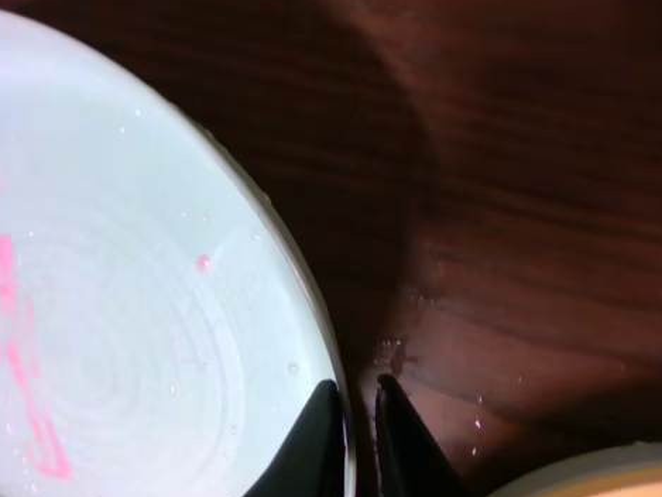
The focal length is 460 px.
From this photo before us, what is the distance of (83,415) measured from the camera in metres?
0.162

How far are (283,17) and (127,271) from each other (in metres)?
0.090

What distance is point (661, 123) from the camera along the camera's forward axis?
11.8cm

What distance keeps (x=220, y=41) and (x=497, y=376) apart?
13.0cm

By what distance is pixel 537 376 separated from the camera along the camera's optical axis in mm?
136

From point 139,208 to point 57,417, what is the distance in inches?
3.35

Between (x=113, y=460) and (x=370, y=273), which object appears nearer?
(x=370, y=273)

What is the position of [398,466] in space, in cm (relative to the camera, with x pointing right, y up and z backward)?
(0.9, -2.9, -6.0)

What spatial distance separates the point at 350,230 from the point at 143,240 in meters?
0.064

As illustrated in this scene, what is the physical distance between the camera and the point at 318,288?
142mm

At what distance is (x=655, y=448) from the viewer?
0.130 metres

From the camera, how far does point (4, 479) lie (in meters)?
0.173

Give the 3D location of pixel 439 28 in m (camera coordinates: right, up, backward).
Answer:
(0.030, 0.060, -0.123)

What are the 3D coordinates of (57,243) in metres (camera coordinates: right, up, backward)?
(-0.088, 0.002, -0.150)

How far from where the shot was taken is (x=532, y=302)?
0.132m

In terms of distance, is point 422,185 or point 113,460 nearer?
point 422,185

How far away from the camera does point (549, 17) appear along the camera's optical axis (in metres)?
0.118

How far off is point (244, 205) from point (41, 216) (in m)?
0.069

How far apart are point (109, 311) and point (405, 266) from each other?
97 millimetres

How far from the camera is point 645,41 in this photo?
0.378ft
